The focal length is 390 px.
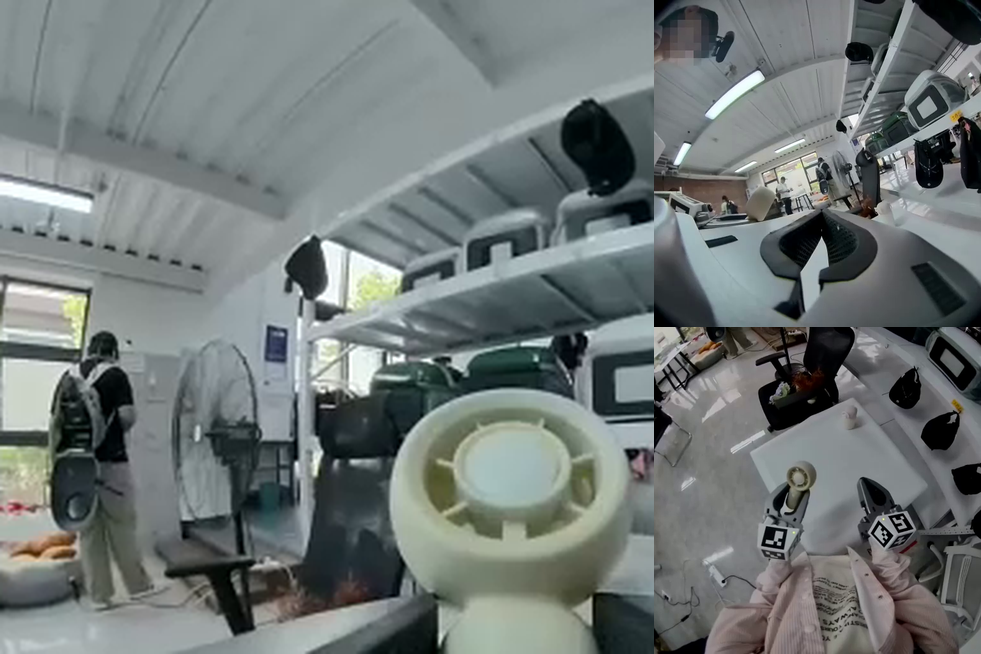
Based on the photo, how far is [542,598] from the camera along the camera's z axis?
0.208 feet

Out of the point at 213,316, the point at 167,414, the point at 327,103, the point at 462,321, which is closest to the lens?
the point at 462,321

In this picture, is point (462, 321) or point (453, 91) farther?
point (453, 91)

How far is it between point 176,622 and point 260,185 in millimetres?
3030

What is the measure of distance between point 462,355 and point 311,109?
1.772 metres

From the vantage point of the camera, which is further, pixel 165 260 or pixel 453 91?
pixel 165 260

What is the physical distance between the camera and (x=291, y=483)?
4656 mm

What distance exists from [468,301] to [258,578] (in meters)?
2.209

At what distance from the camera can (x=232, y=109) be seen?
2.472 meters

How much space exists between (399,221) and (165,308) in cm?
354.6

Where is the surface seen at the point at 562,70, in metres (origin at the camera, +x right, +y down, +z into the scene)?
(0.951, -1.290, 1.506)

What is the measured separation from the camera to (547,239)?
3.132 feet

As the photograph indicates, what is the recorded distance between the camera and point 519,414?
9.6 cm

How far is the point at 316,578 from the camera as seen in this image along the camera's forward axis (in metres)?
0.973

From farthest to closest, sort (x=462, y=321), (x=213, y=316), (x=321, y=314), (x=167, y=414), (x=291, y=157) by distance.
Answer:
(x=321, y=314) > (x=213, y=316) > (x=167, y=414) > (x=291, y=157) > (x=462, y=321)

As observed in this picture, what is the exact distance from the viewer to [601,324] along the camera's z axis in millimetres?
1173

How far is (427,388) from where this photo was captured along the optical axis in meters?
1.170

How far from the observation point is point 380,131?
2.470 meters

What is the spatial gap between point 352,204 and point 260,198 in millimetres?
865

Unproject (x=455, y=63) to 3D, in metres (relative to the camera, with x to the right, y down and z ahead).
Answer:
(0.477, -1.271, 1.678)

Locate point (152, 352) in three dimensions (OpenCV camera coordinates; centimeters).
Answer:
(-176.4, 20.8, 418.7)

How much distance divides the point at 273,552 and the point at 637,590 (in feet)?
9.090

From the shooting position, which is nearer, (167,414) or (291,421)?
(167,414)
